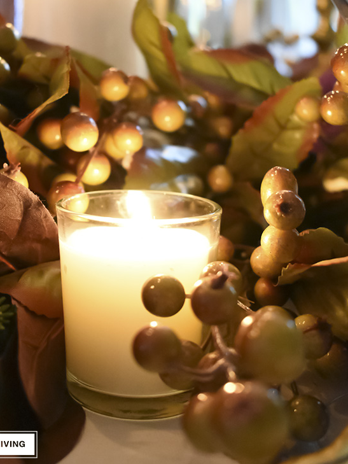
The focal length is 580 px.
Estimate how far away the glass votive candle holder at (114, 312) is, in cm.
24.3
